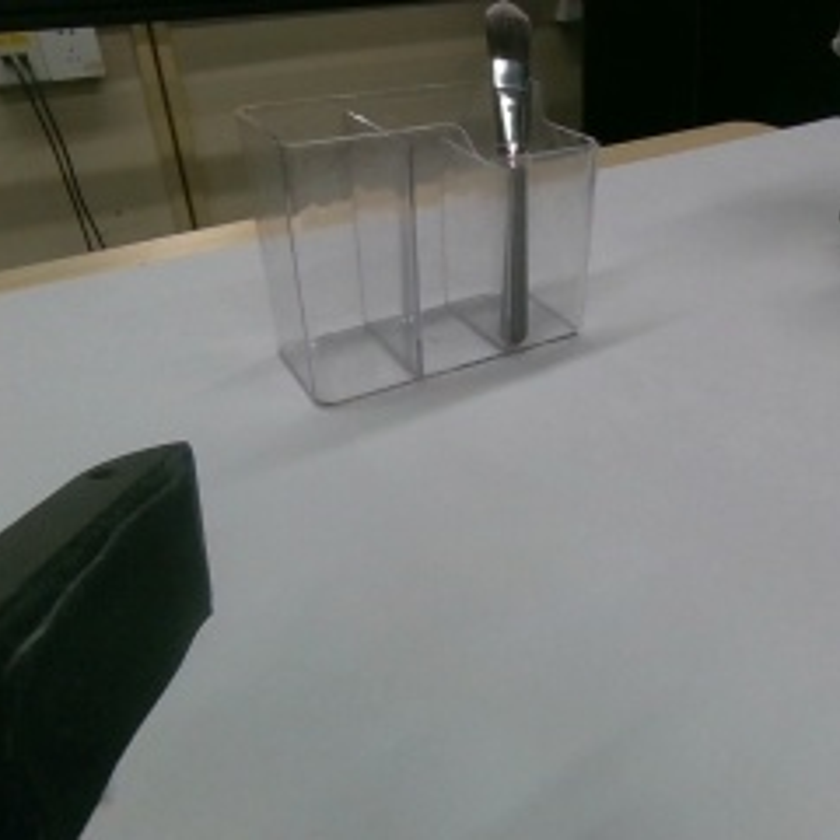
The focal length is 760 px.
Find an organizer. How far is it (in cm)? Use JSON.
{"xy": [379, 176], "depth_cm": 25.6}
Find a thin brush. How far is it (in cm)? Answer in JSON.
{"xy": [509, 78], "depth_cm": 31.7}
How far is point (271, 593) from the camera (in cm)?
21.8
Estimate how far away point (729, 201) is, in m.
0.496
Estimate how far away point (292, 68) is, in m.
1.461
